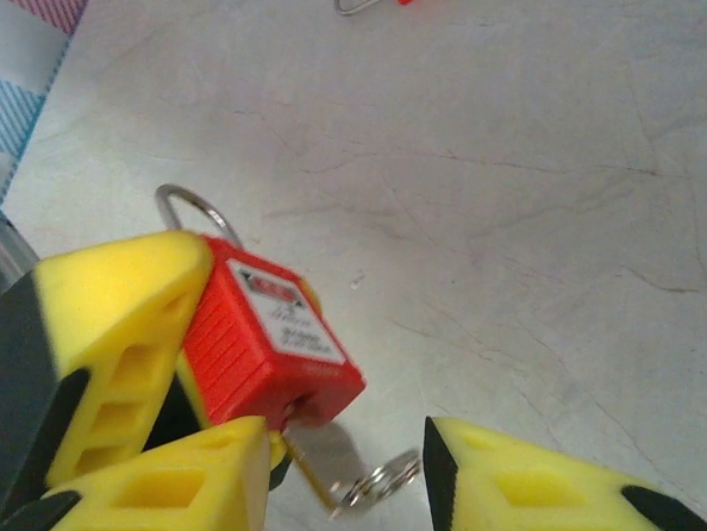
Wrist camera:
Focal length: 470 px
Determine whether pixel <17, 73> is positioned farther from the camera than pixel <470, 441>. True or false?
Answer:
True.
Farther one, pixel <565, 50> or pixel <651, 364>? Reply in plain English.
Answer:
Looks like pixel <565, 50>.
Pixel <440, 87> — depth, in inches? Roughly is fine. Reply in plain English.
Answer:
I'd estimate 11 inches.
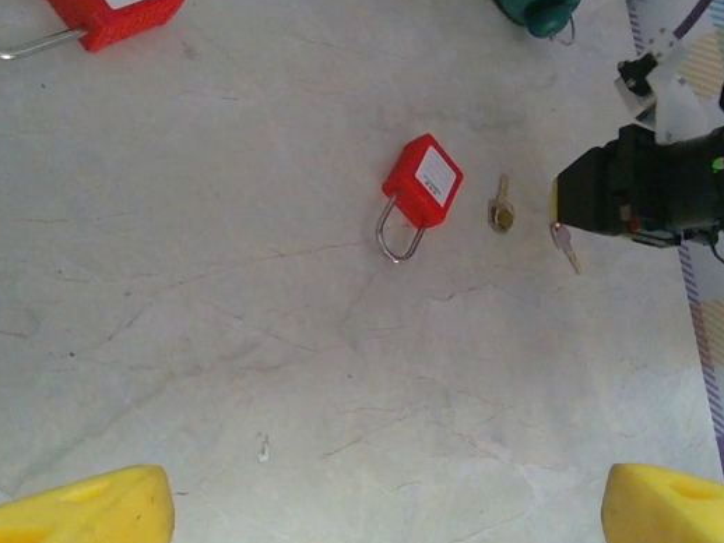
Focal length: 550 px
Determine whether pixel <182, 218> is positioned farther from the camera than pixel <631, 270>. True or false?
Answer:
False.
Farther one, pixel <77, 162> or pixel <172, 66>? Reply in plain English.
Answer:
Looks like pixel <172, 66>.
Pixel <536, 538> — depth, in inches? Roughly is fine. Reply in plain English.
Answer:
I'd estimate 14 inches.
